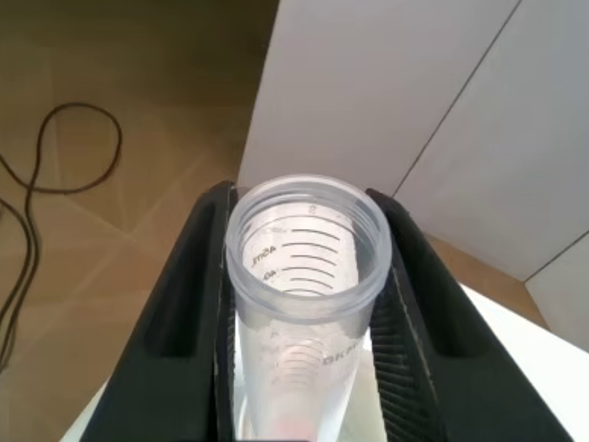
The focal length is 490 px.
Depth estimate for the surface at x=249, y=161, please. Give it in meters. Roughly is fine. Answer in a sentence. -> Looking through the camera, the surface at x=249, y=161 is about 1.20 m away.
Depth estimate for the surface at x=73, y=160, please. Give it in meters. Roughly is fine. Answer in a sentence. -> Looking through the camera, the surface at x=73, y=160 is about 1.23 m away.
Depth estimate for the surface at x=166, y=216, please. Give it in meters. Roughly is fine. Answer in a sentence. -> Looking through the camera, the surface at x=166, y=216 is about 1.19 m away.
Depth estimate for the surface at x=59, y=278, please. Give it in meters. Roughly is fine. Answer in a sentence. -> Looking through the camera, the surface at x=59, y=278 is about 1.04 m away.
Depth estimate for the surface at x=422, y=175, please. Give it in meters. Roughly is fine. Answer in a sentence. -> Looking through the camera, the surface at x=422, y=175 is about 1.21 m away.
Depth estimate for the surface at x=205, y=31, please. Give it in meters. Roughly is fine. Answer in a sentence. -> Looking through the camera, the surface at x=205, y=31 is about 1.65 m away.
